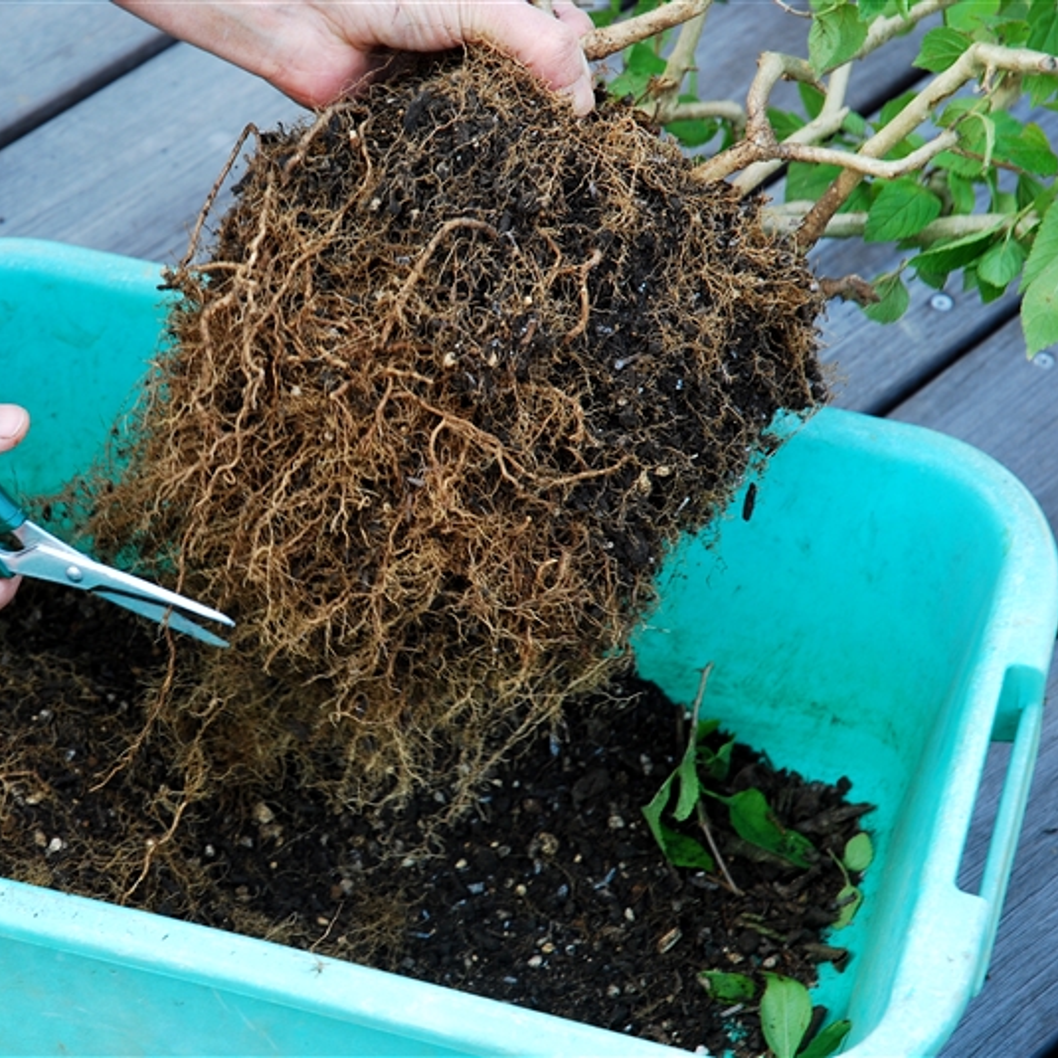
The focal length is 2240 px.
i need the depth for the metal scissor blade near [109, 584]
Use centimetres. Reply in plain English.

Seen from the camera, the metal scissor blade near [109, 584] lies at a depth of 76 centimetres.

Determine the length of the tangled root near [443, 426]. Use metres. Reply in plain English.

Taking its longest dimension, the tangled root near [443, 426] measures about 0.26 metres.

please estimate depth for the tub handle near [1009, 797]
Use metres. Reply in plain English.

The range from the camera to the tub handle near [1009, 797] is 0.70 metres.

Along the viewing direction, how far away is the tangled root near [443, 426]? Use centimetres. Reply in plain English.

The depth of the tangled root near [443, 426] is 71 centimetres.

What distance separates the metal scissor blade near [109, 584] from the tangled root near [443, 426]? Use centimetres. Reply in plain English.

A string stretched from the metal scissor blade near [109, 584] to the tangled root near [443, 426] would measure 13 centimetres.

